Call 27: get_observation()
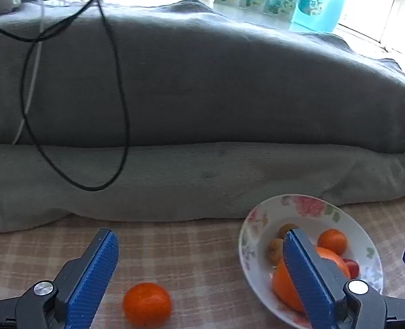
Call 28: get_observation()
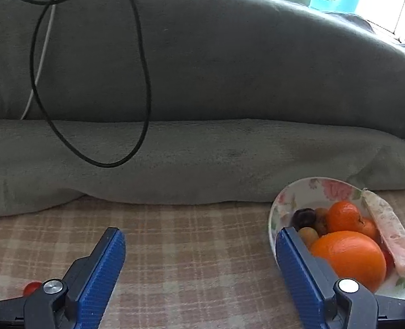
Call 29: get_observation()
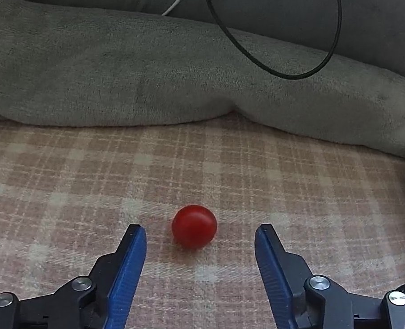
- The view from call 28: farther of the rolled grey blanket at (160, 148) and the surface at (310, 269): The rolled grey blanket at (160, 148).
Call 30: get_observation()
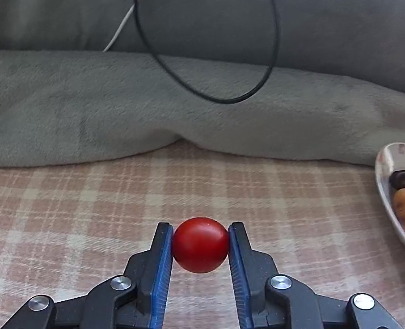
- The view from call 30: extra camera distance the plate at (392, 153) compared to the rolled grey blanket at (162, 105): 4.3 centimetres.
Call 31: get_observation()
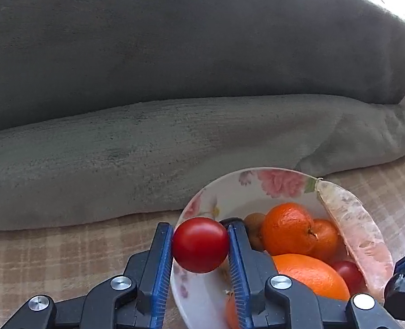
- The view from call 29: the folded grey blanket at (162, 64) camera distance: 19.2 centimetres.
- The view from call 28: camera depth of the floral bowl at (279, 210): 25.8 centimetres.
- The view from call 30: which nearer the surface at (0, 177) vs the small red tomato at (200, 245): The small red tomato at (200, 245).
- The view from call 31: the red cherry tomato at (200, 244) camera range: 10.9 centimetres.
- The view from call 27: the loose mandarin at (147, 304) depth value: 19.5 centimetres.
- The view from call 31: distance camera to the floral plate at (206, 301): 15.8 centimetres.
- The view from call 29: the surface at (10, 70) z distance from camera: 16.3 centimetres.
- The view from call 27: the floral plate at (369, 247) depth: 28.1 centimetres.
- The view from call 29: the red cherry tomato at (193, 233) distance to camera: 14.6 centimetres.
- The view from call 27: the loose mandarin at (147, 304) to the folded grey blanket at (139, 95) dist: 18.8 centimetres.
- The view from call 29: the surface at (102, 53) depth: 18.8 centimetres.
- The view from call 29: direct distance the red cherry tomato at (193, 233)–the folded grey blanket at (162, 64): 12.2 centimetres.
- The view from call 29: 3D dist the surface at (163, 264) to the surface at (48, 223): 7.2 centimetres.
